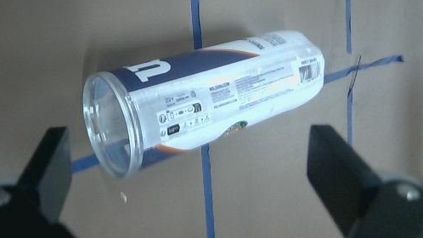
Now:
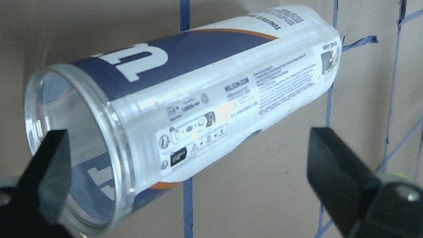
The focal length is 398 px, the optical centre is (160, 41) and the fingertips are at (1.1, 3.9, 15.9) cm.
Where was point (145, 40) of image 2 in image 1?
[161, 57]
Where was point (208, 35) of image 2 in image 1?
[206, 53]
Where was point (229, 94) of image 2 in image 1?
[213, 92]
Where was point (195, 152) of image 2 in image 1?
[186, 128]
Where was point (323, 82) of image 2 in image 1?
[304, 89]
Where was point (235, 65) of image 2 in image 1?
[220, 73]
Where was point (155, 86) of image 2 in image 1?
[158, 84]
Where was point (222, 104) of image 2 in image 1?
[207, 98]
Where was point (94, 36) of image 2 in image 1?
[130, 57]
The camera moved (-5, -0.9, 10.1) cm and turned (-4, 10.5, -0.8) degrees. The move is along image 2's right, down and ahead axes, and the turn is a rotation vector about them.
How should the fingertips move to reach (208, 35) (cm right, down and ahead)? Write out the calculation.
Same point in image 1: (206, 53)
Lens distortion: small
Corrected for the turn = (206, 53) rotated by (4, -10.5, 0.8) degrees = (133, 25)
Disparity in x = 133 - 208 = -75 px
Pixels from centre = 133 - 160 = -27 px
Depth = (focal length * move right - pixels from centre * move ahead) / disparity = (398 * (-5) - (-27) * 10.1) / (-75) = (-1990 - (-272.7)) / (-75) = -1717.3 / (-75) = 22.9 cm
Right of the camera = (x - centre x) * depth / focal length = (208 - 160) * 22.9 / 398 = 2.8 cm
Down from the camera = (y - centre y) * depth / focal length = (35 - 41) * 22.9 / 398 = -0.3 cm
Offset = (right, down, depth) - fingertips = (2.8, -0.3, 22.9) - (1.1, 3.9, 15.9) = (1.7, -4.2, 7.0) cm
Would closing now pinch that exact spot? no
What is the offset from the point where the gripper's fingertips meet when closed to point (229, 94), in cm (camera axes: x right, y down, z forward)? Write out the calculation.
Same point in image 1: (213, 92)
Lens distortion: small
Corrected for the turn = (213, 92) rotated by (4, -10.5, 0.8) degrees = (139, 64)
Disparity in x = 139 - 229 = -90 px
Pixels from centre = 139 - 160 = -21 px
Depth = (focal length * move right - pixels from centre * move ahead) / disparity = (398 * (-5) - (-21) * 10.1) / (-90) = (-1990 - (-212.1)) / (-90) = -1777.9 / (-90) = 19.8 cm
Right of the camera = (x - centre x) * depth / focal length = (229 - 160) * 19.8 / 398 = 3.4 cm
Down from the camera = (y - centre y) * depth / focal length = (94 - 41) * 19.8 / 398 = 2.6 cm
Offset = (right, down, depth) - fingertips = (3.4, 2.6, 19.8) - (1.1, 3.9, 15.9) = (2.3, -1.3, 3.9) cm
Would closing now pinch that exact spot? no
